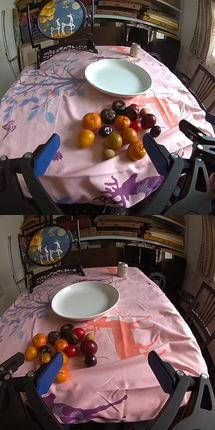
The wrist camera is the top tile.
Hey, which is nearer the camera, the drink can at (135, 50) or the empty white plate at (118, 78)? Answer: empty white plate
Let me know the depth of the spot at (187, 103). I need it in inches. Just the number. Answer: 12.7
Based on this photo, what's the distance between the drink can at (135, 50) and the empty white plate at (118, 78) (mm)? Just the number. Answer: 330
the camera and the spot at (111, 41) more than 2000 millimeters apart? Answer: no
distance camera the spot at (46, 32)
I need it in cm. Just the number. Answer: 37.6
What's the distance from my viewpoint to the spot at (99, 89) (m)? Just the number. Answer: 0.291
